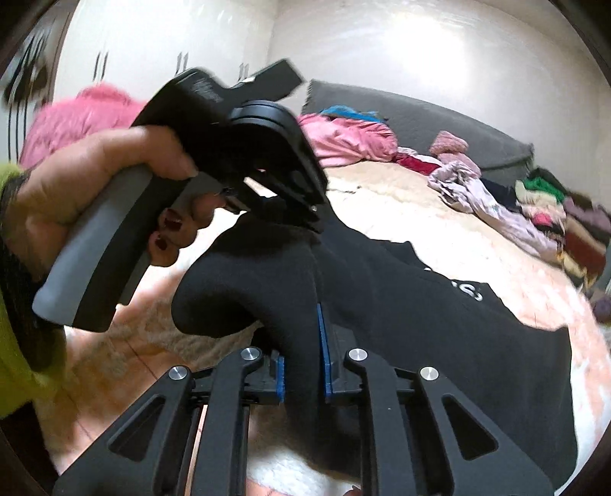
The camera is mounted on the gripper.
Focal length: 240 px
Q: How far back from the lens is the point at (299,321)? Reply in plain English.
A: The range from the camera to the point at (299,321) is 0.095 meters.
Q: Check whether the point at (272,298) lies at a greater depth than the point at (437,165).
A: no
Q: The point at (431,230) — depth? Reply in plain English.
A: The point at (431,230) appears at a camera distance of 0.420 meters.
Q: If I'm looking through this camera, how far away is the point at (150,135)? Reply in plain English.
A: From the viewpoint of this photo, the point at (150,135) is 0.077 meters away.
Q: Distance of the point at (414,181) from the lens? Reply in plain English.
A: The depth of the point at (414,181) is 0.975 meters.
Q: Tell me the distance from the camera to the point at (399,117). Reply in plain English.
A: The depth of the point at (399,117) is 1.619 meters.
